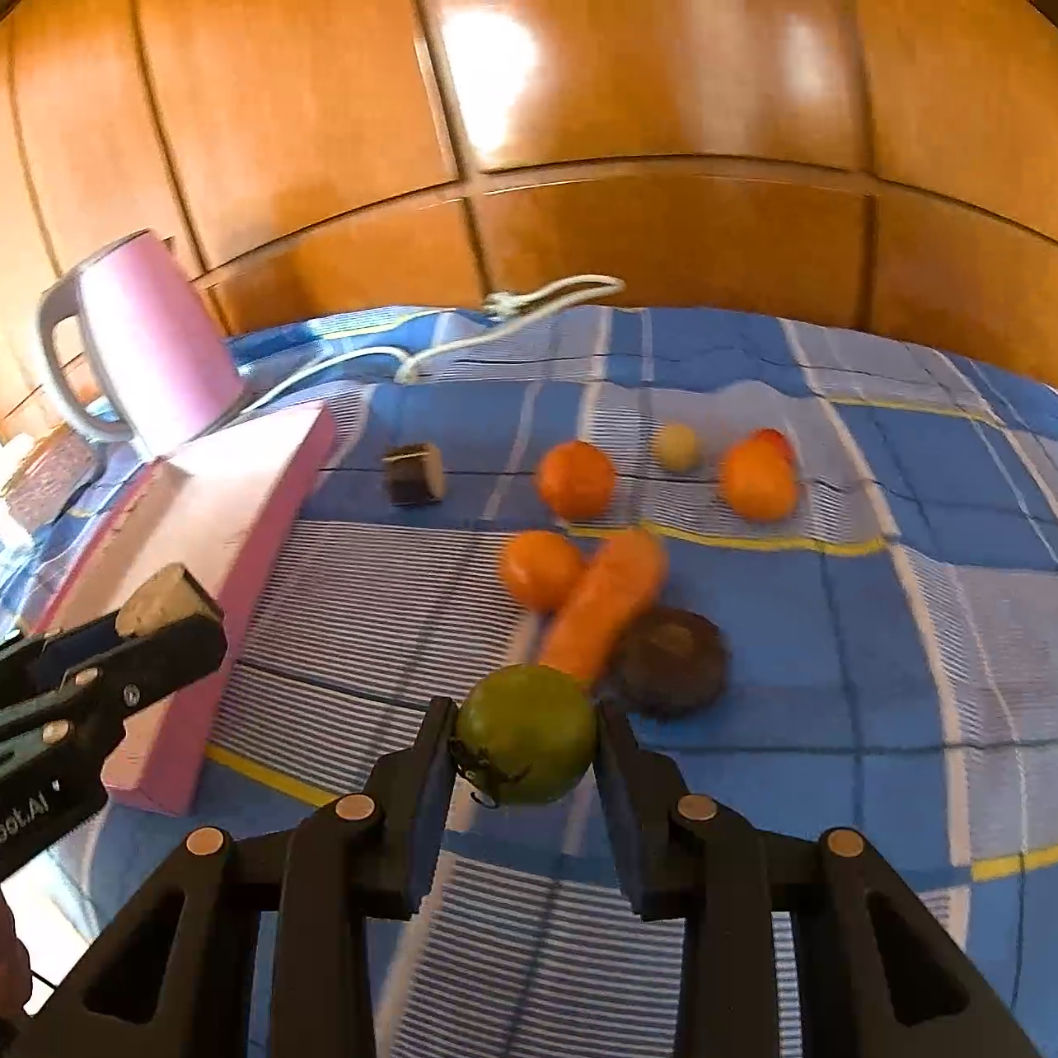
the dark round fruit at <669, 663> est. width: 4.1 cm.
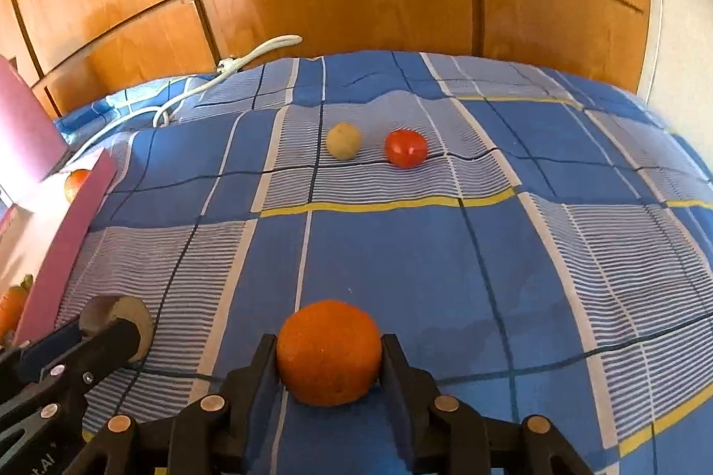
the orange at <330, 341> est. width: 3.6 cm.
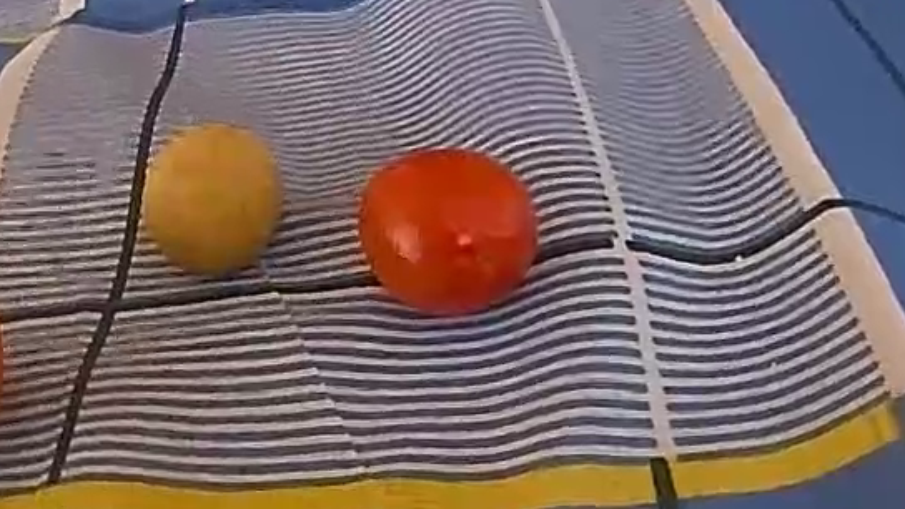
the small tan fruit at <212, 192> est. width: 2.6 cm.
